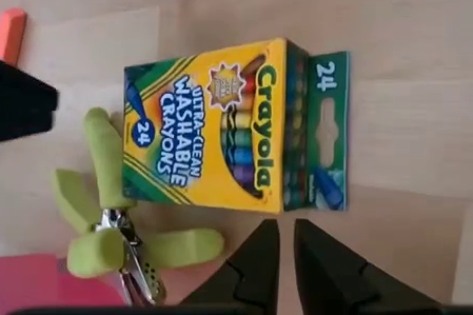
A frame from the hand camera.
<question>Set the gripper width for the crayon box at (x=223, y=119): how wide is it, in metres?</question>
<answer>about 0.071 metres</answer>
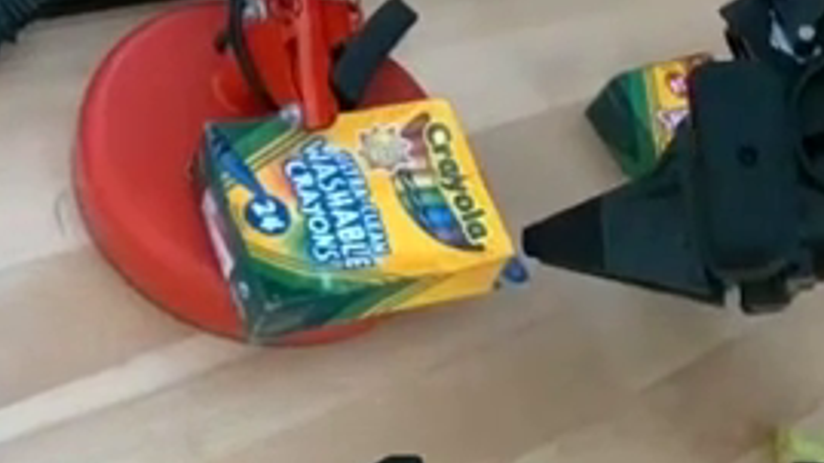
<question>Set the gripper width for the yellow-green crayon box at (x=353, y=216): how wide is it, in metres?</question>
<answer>about 0.102 metres</answer>
